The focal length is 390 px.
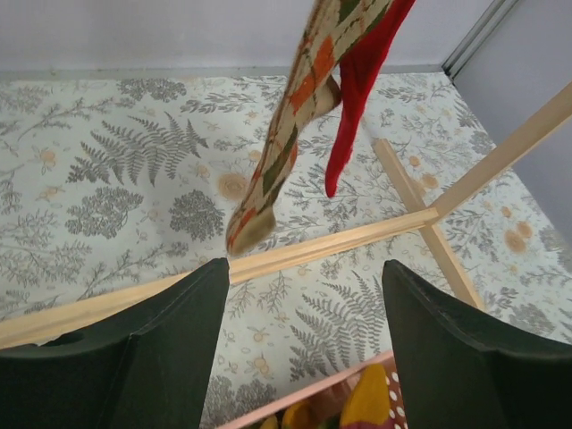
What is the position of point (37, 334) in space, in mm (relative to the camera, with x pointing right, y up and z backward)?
(-190, -92, -303)

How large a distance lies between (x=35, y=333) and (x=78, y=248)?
9.2 centimetres

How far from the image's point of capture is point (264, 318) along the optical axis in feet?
1.278

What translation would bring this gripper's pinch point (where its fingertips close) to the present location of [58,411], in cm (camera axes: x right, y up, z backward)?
(-4.1, -0.8, 9.2)

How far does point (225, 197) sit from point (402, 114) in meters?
0.354

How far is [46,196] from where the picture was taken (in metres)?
0.387

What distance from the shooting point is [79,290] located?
1.157 feet

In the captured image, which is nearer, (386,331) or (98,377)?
(98,377)

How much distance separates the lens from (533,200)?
62.6 centimetres

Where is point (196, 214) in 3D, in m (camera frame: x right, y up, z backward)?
(-0.097, -0.001, -0.425)

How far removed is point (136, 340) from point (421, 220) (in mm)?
439

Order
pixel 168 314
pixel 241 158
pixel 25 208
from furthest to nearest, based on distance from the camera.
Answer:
pixel 241 158 → pixel 25 208 → pixel 168 314

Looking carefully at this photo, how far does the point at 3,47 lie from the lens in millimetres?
441

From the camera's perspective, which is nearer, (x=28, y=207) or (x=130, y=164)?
(x=28, y=207)

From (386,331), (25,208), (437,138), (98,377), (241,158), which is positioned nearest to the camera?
(98,377)

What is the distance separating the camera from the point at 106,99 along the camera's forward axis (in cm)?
46.7

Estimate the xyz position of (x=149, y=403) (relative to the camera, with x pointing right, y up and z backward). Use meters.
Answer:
(-0.028, -0.039, -0.080)

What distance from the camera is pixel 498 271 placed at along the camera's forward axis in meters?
0.519

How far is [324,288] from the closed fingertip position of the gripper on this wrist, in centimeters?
28.7

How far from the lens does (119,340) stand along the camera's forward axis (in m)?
0.072

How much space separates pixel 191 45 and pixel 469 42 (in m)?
0.542

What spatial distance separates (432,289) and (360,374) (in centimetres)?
22.9

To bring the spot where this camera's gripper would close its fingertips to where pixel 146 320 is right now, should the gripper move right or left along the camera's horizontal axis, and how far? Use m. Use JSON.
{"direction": "left", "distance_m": 0.039}

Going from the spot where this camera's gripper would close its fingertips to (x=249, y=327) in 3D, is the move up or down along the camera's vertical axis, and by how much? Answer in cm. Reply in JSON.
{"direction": "down", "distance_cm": 9.1}

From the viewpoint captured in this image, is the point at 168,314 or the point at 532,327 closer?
the point at 168,314

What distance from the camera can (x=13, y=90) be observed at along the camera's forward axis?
1.430 ft

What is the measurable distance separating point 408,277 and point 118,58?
509 mm
